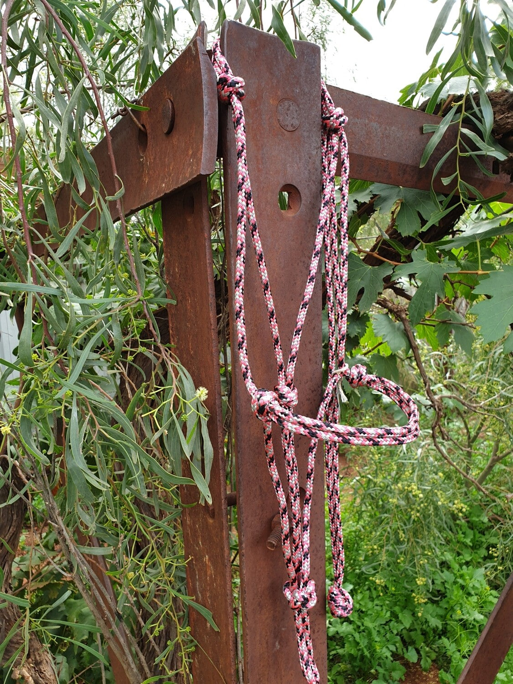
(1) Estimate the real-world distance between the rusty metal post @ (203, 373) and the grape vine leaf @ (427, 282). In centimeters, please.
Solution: Close to 37.6 cm.
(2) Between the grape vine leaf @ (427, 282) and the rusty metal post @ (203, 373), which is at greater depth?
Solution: It would be the grape vine leaf.
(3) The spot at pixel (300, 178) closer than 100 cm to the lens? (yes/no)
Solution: Yes
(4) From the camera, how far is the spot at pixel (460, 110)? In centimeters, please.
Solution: The spot at pixel (460, 110) sits about 81.7 cm away.
